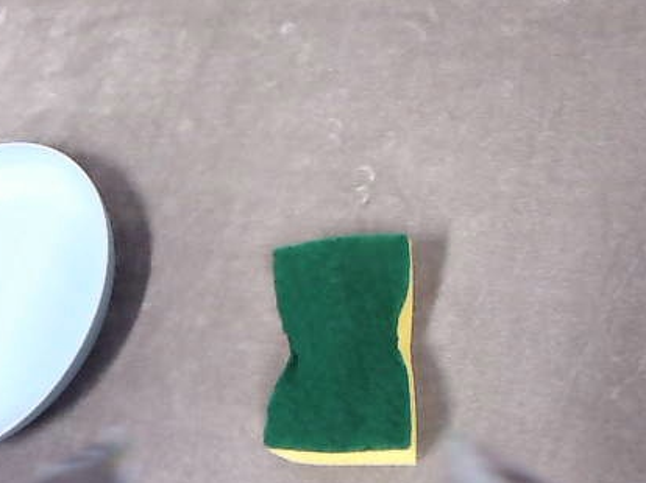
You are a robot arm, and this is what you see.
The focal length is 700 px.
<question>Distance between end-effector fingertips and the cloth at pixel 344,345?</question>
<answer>7 inches</answer>
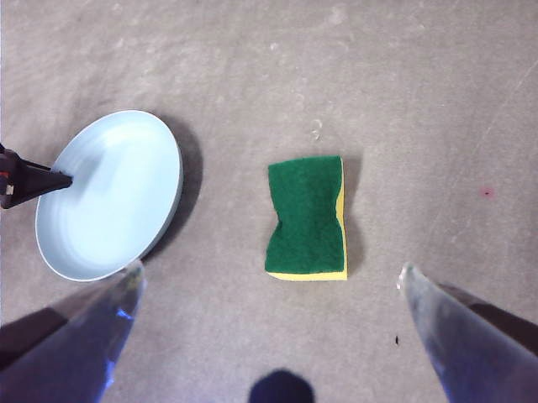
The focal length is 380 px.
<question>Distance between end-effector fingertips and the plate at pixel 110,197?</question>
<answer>14 inches</answer>
